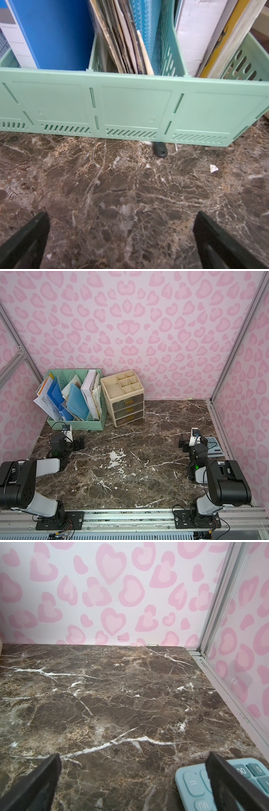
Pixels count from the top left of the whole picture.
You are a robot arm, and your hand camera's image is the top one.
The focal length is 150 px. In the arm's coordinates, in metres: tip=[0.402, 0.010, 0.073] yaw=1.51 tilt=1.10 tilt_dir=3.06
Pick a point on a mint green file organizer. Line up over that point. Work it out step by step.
Mint green file organizer: at (119, 109)
Spot straight below the gripper: (117, 230)
Error right in the image ≈ 0.000 m
Error up in the image ≈ 0.091 m
Image right, in the arm's axes = (cos(yaw), sin(yaw)) = (cos(1.51), sin(1.51)) = (0.061, 0.998)
Image up, in the arm's axes = (-sin(yaw), cos(yaw)) = (-0.998, 0.061)
Move = error right * image right + error up * image up = 0.000 * (0.061, 0.998) + 0.091 * (-0.998, 0.061) = (-0.091, 0.006) m
Target = tip + move = (0.402, 0.010) + (-0.091, 0.006) = (0.311, 0.016) m
Distance to move = sqrt((-0.091)^2 + 0.006^2) = 0.091 m
Lined up before moving (within 0.02 m)? 0.091 >= 0.02, so no
